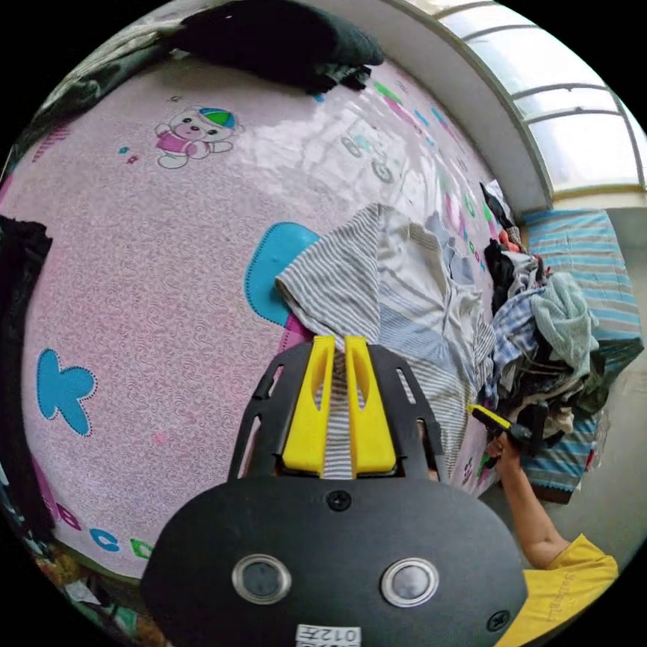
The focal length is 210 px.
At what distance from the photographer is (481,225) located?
2.433 feet

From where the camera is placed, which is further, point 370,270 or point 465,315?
point 465,315

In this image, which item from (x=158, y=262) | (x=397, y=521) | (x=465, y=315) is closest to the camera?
(x=397, y=521)

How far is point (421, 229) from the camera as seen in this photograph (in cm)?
38.4

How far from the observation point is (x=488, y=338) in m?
0.58

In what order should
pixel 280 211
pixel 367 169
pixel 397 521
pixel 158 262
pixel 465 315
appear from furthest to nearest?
pixel 465 315, pixel 367 169, pixel 280 211, pixel 158 262, pixel 397 521

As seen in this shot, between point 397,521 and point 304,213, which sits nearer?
point 397,521

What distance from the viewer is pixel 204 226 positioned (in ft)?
0.71

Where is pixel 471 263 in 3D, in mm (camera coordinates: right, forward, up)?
(514, 608, 222)

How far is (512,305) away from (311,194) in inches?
34.02

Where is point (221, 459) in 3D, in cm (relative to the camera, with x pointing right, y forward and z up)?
(-12.6, 20.2, -16.1)

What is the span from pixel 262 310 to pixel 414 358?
27.4cm

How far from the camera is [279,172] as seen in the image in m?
0.27

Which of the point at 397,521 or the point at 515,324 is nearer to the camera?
the point at 397,521

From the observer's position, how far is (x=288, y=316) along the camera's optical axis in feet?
0.86

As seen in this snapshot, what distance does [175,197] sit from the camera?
0.20 metres

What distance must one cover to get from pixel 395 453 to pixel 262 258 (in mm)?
249

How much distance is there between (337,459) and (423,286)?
0.36m

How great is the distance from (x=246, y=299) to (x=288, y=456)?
0.21m

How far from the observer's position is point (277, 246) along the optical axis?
0.854 feet

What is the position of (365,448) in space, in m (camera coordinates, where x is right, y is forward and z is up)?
(0.014, 0.062, -0.042)

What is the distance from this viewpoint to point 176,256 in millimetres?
199

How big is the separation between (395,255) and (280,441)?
0.37 m
